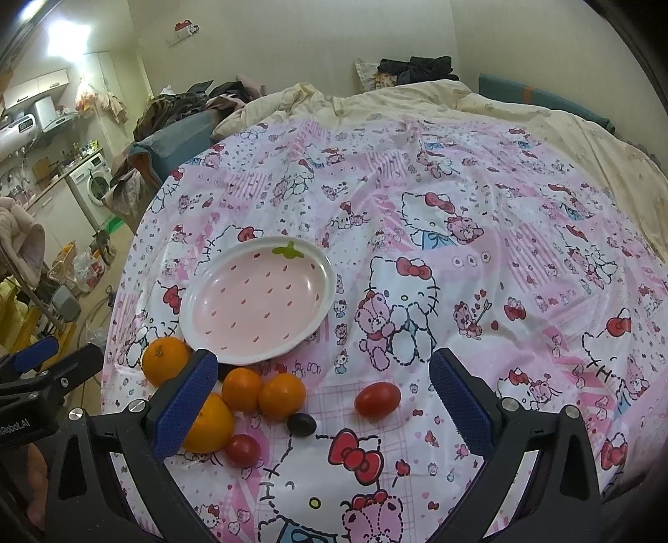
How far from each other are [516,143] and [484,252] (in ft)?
1.757

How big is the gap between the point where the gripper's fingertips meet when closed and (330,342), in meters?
0.133

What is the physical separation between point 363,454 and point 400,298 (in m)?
0.160

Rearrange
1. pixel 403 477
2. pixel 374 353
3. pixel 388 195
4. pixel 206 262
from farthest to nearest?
pixel 388 195 > pixel 206 262 > pixel 374 353 > pixel 403 477

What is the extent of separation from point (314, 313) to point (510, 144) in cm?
71.3

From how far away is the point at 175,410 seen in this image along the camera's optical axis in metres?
0.068

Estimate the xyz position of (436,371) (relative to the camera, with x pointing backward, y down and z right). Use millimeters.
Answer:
(-97, 40, 48)

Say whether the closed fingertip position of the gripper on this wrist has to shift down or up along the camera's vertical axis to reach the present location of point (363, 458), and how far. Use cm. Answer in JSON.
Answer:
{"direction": "down", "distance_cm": 10.3}

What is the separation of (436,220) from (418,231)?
0.041 metres

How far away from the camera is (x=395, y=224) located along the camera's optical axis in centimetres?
35.4

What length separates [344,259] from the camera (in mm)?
340

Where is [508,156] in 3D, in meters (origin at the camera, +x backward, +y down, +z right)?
(-0.463, -0.300, 0.458)

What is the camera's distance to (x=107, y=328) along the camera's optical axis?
100.1cm

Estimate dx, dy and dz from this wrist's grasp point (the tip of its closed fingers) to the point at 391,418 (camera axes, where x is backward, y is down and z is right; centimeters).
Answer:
(-6.1, 8.3, 5.6)

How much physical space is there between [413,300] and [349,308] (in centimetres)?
7.1

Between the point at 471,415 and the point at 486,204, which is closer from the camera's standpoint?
the point at 471,415

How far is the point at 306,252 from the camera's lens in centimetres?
34.3

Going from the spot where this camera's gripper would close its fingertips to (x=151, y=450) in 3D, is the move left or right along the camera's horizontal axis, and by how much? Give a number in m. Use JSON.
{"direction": "left", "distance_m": 0.046}

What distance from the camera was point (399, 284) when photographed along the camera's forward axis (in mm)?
278

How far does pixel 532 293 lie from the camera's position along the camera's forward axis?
233 millimetres

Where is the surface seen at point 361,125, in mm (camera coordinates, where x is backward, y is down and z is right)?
(-745, -510, 127)

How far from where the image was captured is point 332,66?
1.190 m

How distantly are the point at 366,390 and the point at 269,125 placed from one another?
2.670ft

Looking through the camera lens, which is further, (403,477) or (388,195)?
(388,195)

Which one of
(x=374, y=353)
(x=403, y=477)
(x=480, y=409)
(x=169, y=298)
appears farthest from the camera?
(x=169, y=298)

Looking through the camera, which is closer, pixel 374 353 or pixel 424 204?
pixel 374 353

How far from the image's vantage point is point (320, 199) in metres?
0.442
